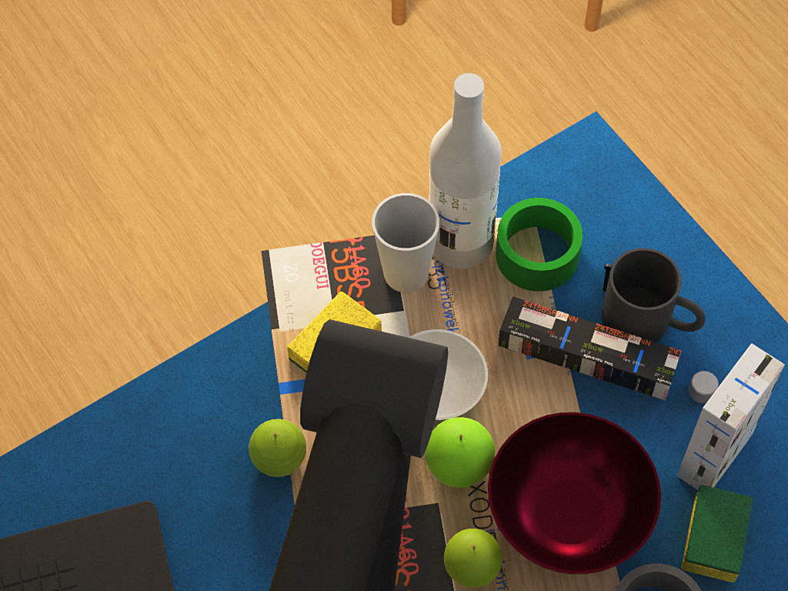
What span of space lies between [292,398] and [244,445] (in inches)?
2.95

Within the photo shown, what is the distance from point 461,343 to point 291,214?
3.906 feet

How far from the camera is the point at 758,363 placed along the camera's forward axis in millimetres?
1551

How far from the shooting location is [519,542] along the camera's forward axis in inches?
63.59

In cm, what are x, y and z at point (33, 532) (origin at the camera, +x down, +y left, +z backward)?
(24.9, 37.9, -164.5)

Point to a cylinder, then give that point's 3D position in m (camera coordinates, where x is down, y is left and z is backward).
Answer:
[702, 386], at (0.099, -0.336, -1.706)

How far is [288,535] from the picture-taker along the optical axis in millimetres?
1147

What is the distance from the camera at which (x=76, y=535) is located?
1.643m

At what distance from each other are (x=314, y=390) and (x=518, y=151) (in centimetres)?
182.5

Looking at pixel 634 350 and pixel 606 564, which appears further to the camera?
pixel 634 350

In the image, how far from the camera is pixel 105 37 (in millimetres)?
3088

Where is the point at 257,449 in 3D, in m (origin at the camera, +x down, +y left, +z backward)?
(0.161, 0.144, -1.647)

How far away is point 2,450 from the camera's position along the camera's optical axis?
2.662 metres

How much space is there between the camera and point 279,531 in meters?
1.655

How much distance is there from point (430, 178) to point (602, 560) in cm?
44.4

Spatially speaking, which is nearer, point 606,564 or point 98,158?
point 606,564

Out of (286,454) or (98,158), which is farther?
(98,158)

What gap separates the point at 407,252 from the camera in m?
1.694
